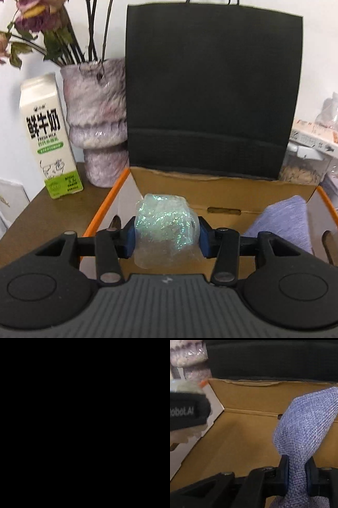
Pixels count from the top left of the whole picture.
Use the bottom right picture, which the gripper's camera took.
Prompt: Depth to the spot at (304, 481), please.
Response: 99 millimeters

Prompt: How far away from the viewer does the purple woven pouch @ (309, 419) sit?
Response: 134 millimeters

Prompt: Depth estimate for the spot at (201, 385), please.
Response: 333 millimeters

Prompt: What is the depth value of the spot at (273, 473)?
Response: 100 millimeters

